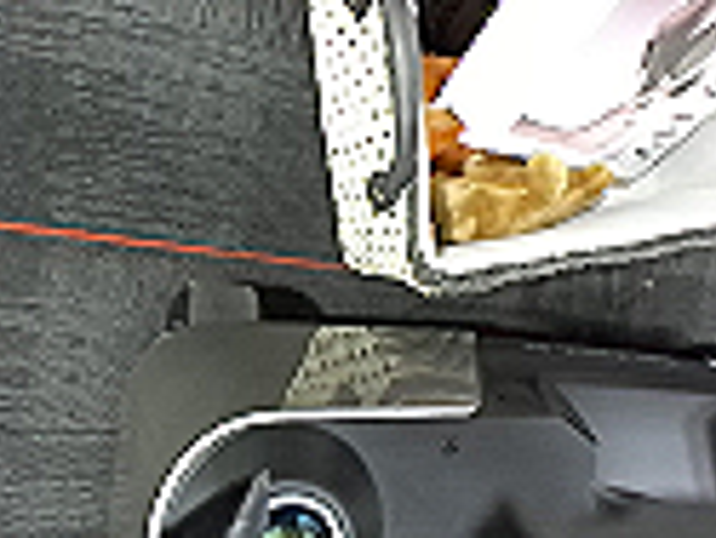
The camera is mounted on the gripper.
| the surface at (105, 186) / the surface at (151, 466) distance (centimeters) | 29.1 |
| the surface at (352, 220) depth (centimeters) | 44.4 |
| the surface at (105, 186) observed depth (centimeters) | 42.9 |
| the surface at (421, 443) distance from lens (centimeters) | 24.8 |
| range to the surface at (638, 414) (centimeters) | 35.8 |
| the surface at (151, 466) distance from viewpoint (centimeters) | 21.9 |
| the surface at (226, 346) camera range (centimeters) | 28.4 |
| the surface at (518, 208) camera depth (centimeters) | 43.0 |
